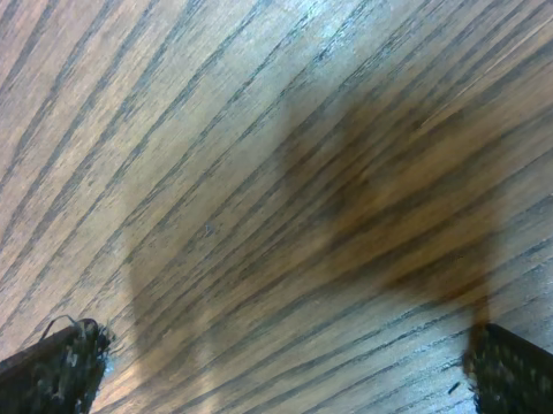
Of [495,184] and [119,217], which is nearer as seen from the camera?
[495,184]

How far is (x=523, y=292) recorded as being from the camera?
0.091 meters

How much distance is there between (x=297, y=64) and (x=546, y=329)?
9.2 cm

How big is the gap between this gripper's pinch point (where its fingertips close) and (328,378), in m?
0.026

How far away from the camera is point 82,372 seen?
0.280ft

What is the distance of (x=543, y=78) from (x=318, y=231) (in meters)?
0.062

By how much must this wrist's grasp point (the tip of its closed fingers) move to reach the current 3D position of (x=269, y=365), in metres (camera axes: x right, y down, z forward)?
(-0.007, 0.014, 0.019)

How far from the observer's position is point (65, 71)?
4.09 inches

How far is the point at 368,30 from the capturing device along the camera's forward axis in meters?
0.084

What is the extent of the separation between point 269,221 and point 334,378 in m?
0.052

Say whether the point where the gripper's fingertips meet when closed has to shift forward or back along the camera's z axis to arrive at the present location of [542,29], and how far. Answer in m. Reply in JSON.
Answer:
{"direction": "back", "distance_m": 0.019}

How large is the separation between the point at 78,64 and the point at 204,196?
4.9cm

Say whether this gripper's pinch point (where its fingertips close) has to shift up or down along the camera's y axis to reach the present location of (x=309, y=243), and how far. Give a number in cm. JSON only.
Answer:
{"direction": "up", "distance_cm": 2.5}

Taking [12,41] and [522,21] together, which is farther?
[12,41]

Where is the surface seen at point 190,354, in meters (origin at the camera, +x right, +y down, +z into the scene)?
(-0.027, 0.047, 0.120)

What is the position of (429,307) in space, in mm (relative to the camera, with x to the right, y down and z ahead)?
(41, 27, 98)

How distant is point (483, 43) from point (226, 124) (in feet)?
0.206

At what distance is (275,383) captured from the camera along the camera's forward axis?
11.5cm

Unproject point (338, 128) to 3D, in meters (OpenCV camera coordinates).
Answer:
(0.015, -0.019, 0.091)

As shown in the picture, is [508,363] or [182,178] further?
[182,178]

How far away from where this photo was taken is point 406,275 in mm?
97

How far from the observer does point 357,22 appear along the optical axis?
84 mm

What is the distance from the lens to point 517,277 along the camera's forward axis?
9.0 cm

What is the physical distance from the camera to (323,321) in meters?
0.106
